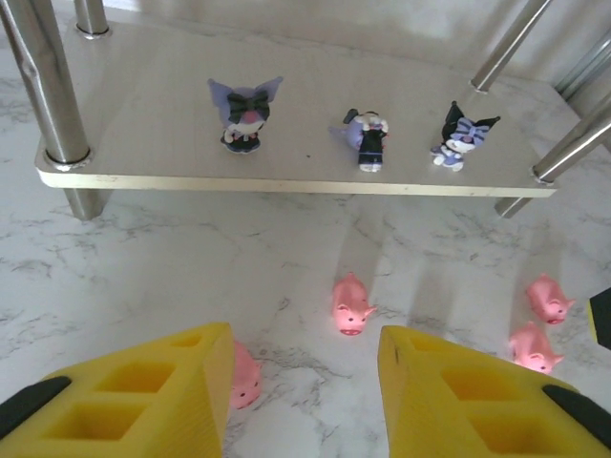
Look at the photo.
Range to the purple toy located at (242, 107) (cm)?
About 26.3 cm.
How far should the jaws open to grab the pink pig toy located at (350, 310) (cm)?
About 3.2 cm.
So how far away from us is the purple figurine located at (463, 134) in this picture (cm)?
About 33.7 cm.
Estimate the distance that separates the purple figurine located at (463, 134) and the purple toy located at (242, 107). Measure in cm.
About 20.1 cm.
